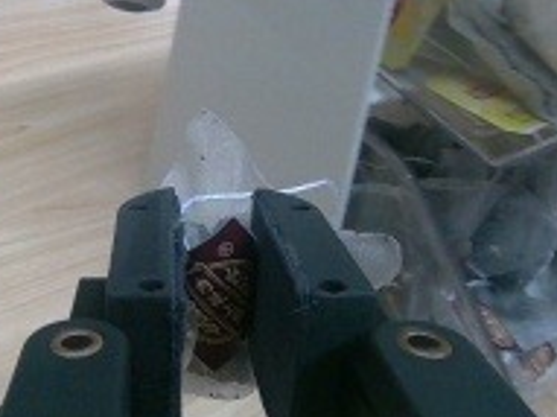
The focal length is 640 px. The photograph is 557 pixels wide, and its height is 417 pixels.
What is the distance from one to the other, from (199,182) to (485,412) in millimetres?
71

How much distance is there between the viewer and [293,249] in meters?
0.090

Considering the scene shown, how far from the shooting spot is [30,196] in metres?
0.289

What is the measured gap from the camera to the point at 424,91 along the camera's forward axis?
18.5cm

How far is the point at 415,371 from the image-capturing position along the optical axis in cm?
7.1

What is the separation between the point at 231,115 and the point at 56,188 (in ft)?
0.377

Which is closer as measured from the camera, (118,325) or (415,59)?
(118,325)

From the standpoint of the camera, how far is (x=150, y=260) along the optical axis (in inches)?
3.30

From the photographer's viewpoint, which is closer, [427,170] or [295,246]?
[295,246]

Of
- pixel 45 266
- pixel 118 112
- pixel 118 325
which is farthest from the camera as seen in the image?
pixel 118 112

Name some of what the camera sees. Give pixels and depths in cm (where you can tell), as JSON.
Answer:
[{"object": "tabletop", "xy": [18, 150], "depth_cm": 30.8}, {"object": "small clear-wrapped sachet", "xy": [217, 298]}]

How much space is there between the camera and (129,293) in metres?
0.076

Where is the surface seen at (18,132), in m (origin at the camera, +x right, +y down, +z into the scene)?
(-0.136, -0.041, 0.317)

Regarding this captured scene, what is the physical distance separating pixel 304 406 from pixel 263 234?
27mm

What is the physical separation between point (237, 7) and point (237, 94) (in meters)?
0.029

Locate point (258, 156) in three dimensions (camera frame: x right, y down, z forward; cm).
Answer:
(-0.8, -1.8, 22.5)

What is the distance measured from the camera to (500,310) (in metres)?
0.224

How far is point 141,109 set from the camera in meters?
0.362
